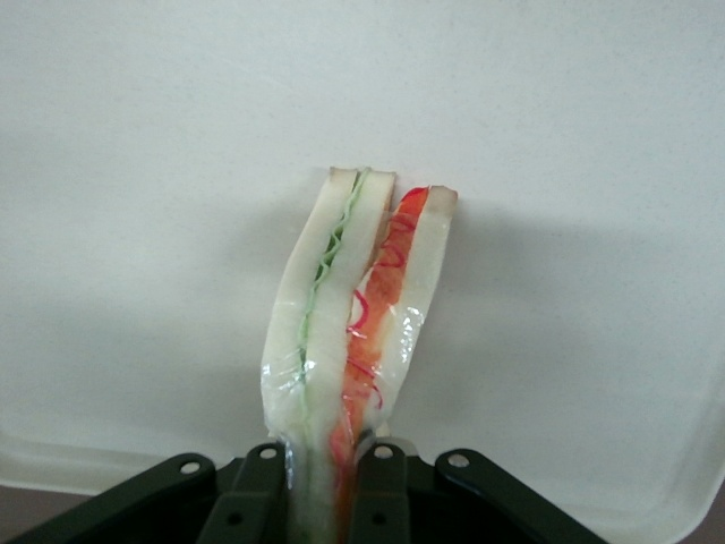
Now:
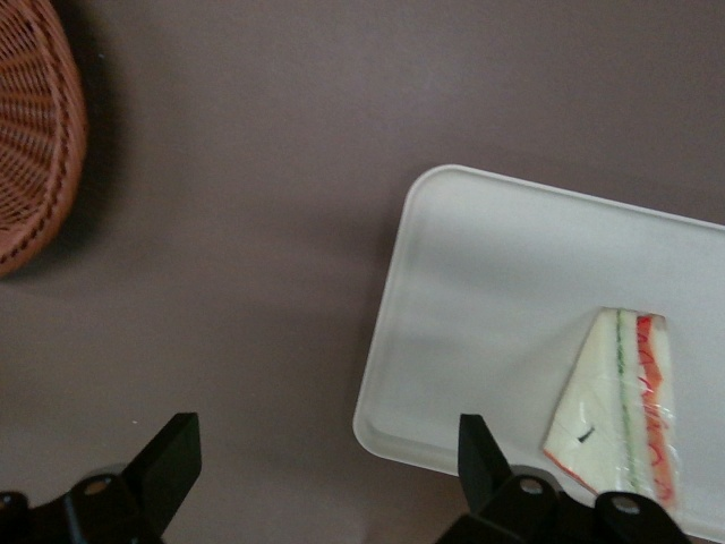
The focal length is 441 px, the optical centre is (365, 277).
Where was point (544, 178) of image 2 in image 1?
out of view
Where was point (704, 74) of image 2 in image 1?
out of view
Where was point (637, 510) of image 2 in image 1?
on the gripper
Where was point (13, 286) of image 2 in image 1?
out of view
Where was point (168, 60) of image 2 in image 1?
out of view
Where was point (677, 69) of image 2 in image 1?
out of view
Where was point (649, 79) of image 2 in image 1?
out of view
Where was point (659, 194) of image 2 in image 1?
out of view
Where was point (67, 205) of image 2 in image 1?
out of view
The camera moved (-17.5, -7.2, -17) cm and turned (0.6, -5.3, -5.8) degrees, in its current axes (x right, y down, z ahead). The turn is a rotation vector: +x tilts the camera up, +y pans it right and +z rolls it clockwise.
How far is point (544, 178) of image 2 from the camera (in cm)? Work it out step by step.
In image 1: out of view, so can't triangulate
Depth by eye ~ 32.6 cm
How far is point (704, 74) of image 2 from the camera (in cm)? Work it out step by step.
In image 1: out of view, so can't triangulate
Depth by eye ~ 29.5 cm
